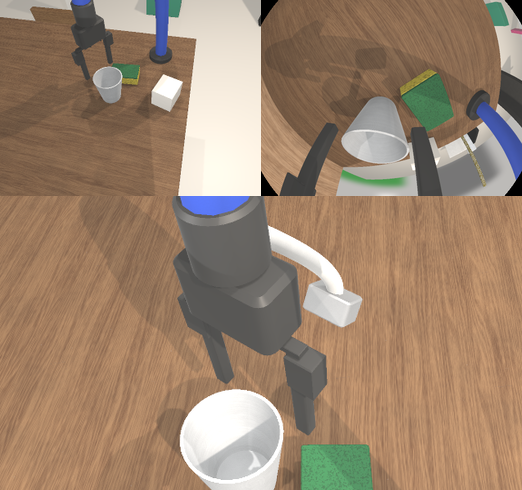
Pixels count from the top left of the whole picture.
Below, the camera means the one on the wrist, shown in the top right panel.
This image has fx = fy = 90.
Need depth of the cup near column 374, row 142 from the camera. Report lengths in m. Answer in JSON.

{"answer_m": 0.159}

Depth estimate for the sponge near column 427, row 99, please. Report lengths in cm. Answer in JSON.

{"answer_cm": 13.6}

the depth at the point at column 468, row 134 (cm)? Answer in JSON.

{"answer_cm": 163.5}

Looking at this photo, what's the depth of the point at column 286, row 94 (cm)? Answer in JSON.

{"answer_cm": 17.2}

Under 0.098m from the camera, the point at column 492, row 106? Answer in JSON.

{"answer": false}

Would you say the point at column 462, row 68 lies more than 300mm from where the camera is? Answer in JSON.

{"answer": false}

